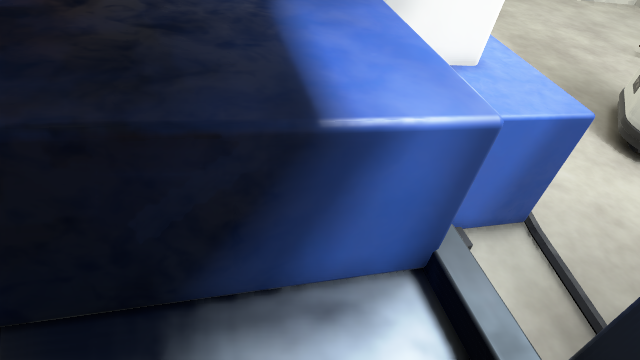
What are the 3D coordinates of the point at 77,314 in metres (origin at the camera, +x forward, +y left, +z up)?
(0.324, 0.187, -0.104)

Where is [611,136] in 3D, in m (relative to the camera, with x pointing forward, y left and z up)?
(1.521, -1.055, 0.157)

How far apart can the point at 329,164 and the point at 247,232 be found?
8.2 cm

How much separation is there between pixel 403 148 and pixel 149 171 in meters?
0.17

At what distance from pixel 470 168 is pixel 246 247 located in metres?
0.19

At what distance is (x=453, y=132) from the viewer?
0.985 ft

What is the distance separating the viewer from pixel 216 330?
13.53 inches

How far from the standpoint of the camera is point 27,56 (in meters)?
0.27

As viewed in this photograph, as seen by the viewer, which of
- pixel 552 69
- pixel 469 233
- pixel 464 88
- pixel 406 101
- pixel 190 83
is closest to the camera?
pixel 190 83

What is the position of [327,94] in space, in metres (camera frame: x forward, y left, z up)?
(0.293, -0.005, 0.060)

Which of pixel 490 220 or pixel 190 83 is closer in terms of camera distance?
pixel 190 83

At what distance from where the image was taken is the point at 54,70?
263 mm

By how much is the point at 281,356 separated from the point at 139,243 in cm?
14.2

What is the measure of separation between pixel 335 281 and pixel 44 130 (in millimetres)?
268

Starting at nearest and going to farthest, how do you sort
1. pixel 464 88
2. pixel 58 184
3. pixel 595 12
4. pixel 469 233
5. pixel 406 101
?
1. pixel 58 184
2. pixel 406 101
3. pixel 464 88
4. pixel 469 233
5. pixel 595 12

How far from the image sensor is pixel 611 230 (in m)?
1.12

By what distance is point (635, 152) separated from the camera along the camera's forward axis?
4.752 ft

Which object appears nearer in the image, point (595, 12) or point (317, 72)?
point (317, 72)

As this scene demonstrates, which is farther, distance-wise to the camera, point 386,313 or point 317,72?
point 386,313

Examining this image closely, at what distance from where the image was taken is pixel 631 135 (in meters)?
1.41

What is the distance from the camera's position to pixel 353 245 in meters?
0.36

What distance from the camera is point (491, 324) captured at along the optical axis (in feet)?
1.14

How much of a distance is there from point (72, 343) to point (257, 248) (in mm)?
156
